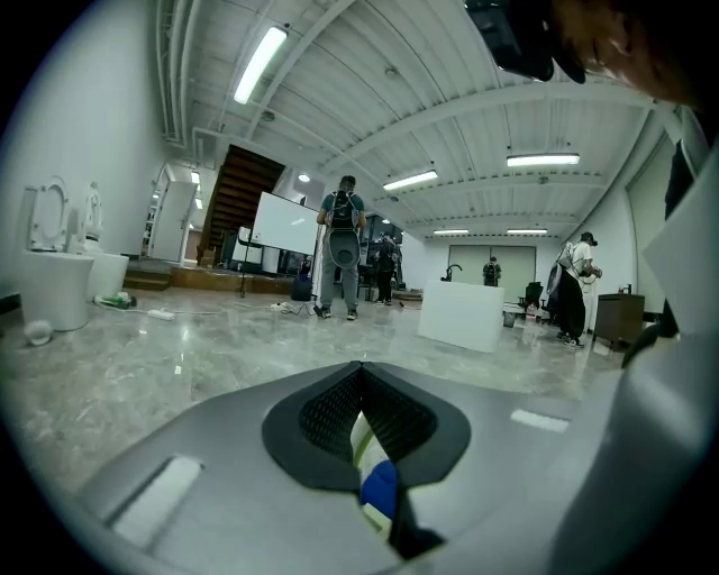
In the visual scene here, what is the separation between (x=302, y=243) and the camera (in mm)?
2976

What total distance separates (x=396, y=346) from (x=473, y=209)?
15.739ft

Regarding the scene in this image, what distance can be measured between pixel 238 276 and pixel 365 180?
344.3 cm

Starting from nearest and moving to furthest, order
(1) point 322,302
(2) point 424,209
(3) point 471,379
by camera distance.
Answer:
(3) point 471,379, (1) point 322,302, (2) point 424,209

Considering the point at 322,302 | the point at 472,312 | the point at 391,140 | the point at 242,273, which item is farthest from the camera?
the point at 242,273

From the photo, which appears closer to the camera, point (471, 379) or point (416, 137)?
point (471, 379)

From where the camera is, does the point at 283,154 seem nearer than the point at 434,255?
Yes

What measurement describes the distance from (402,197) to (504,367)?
4268 millimetres

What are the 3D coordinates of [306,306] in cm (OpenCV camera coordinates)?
(-79.3, 33.6, 231.5)

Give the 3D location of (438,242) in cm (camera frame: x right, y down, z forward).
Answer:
(286.8, -151.7, 591.8)

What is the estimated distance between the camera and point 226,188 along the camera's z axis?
295.8 cm

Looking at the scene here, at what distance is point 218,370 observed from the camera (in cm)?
55.5

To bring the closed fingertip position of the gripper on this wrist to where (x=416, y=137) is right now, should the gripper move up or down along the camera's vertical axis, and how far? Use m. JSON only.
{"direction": "up", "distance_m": 2.409}

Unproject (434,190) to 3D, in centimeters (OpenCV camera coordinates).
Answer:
(169.9, -217.5, 351.7)

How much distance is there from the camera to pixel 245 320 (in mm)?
1239

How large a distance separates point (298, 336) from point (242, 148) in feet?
12.253

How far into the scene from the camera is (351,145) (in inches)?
101.63

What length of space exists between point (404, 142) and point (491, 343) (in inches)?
123.55

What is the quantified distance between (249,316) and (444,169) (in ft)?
13.026

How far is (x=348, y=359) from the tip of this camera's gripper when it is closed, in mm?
919

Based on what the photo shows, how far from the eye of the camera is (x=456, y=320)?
1407 mm

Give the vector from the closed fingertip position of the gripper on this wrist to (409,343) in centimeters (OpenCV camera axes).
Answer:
(39.4, 46.2, 124.6)

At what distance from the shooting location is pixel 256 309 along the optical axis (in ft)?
5.518

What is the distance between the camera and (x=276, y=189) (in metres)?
3.537

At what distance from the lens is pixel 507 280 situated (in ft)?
16.532

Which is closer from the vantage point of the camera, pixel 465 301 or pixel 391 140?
pixel 465 301

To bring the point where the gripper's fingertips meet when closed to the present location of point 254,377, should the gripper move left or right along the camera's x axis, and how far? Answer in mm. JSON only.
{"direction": "left", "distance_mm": 465}
